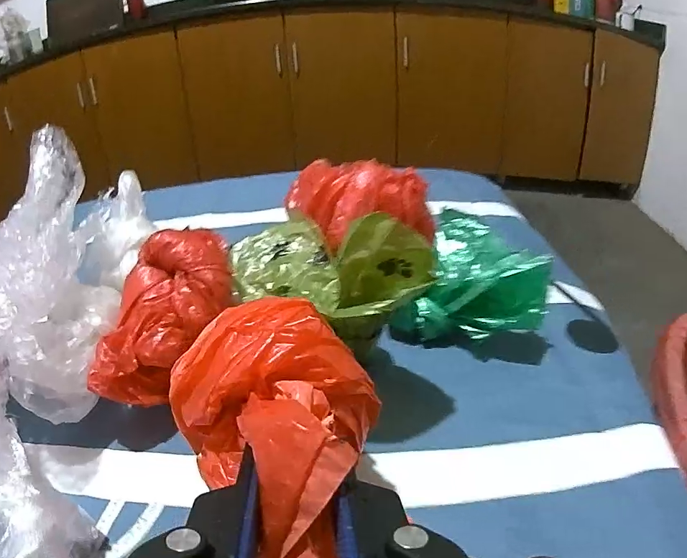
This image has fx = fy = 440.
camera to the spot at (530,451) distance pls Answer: Roughly 0.185 m.
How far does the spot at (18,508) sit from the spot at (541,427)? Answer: Roughly 0.234 m.
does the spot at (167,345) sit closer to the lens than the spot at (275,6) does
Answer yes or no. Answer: Yes.
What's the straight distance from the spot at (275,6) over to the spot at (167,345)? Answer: Roughly 1.512 m.
